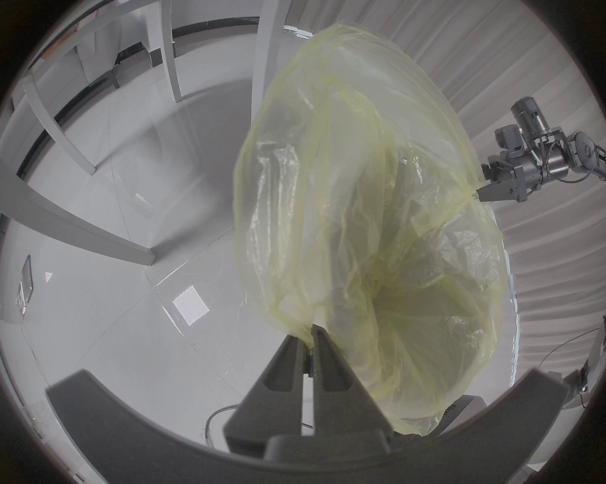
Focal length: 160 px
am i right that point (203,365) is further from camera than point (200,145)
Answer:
no
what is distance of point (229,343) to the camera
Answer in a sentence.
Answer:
It's about 9.6 in away.
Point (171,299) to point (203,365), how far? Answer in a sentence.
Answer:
It's about 5.2 in.
